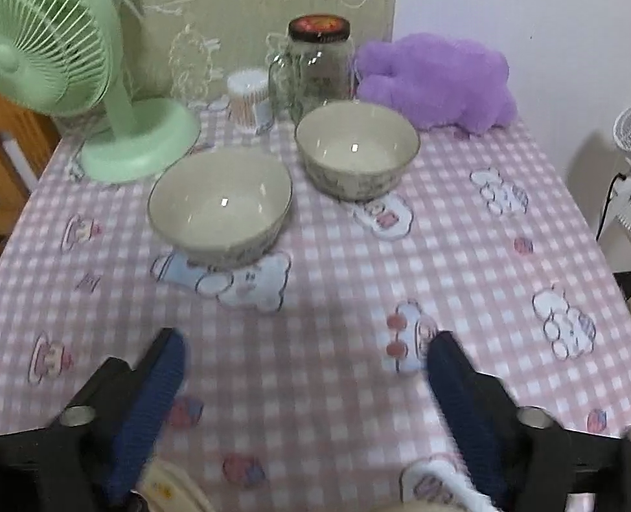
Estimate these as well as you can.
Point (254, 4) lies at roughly 0.445 metres from the camera.
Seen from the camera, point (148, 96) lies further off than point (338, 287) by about 0.181 metres.
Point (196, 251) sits 0.302 metres from the camera.
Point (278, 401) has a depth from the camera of 0.295 metres.
